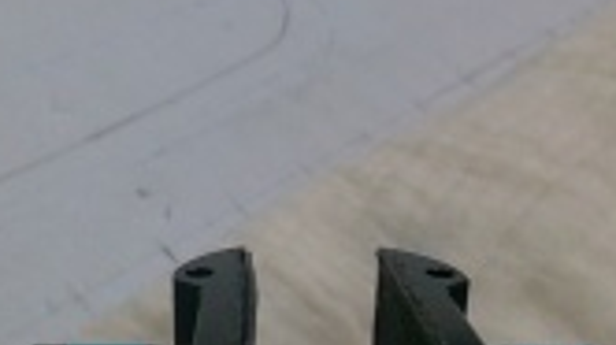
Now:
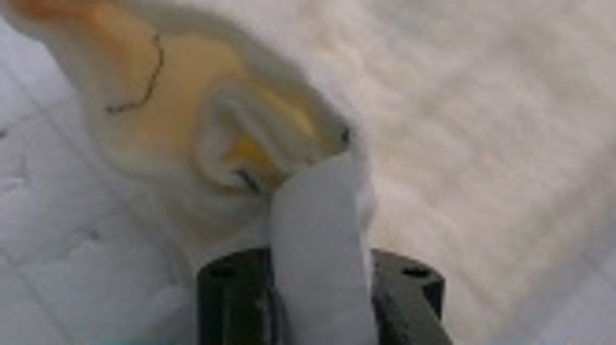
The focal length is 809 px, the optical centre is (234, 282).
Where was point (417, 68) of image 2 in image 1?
out of view
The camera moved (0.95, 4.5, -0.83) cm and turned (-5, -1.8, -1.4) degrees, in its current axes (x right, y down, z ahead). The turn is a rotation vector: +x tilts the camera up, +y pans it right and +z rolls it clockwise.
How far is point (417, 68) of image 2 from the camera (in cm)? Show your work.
Same point in image 1: out of view, so can't triangulate
Depth by eye: about 11.4 cm
